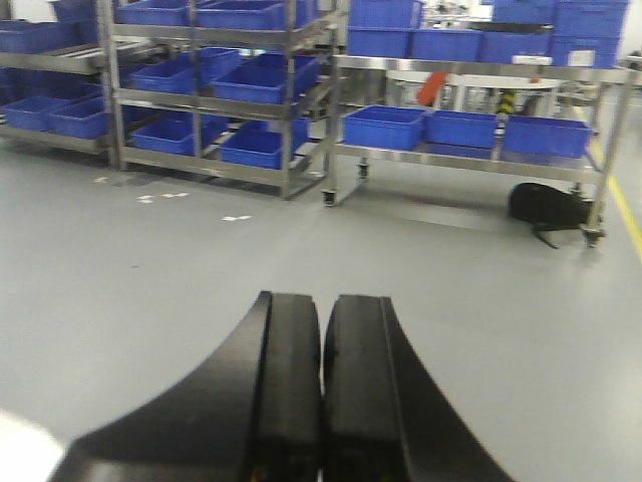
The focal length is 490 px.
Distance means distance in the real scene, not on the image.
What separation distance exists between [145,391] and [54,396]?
25.1 cm

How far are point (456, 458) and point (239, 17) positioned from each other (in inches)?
117.61

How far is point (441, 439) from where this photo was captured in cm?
7.2

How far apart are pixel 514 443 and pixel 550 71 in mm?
1783

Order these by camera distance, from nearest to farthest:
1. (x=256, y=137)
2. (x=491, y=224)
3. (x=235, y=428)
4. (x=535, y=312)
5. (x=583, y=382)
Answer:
(x=235, y=428), (x=583, y=382), (x=535, y=312), (x=491, y=224), (x=256, y=137)

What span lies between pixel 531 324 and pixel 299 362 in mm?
1936

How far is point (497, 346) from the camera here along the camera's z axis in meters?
1.684

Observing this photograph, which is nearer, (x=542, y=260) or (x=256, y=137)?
(x=542, y=260)

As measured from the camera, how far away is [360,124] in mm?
2791

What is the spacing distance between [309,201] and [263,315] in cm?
290.2

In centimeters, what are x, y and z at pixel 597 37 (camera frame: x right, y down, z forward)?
(136.0, -86.1, 239.7)

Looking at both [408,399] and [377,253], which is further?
[377,253]

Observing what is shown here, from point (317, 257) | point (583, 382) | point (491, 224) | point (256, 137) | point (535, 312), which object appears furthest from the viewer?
point (256, 137)

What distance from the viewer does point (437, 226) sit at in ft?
8.792

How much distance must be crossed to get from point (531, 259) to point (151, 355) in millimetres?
1715

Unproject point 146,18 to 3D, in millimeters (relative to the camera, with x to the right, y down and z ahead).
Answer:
(-977, -1193, 2997)

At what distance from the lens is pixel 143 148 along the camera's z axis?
11.098 ft

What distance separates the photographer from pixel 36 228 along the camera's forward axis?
8.298ft

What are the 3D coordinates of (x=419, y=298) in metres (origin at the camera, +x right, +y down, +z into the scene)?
(0.429, 0.315, 1.971)

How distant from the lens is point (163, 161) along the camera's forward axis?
10.874ft

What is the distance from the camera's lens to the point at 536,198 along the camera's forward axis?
2834 mm

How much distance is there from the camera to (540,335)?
1757 millimetres

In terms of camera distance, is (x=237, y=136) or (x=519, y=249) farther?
(x=237, y=136)
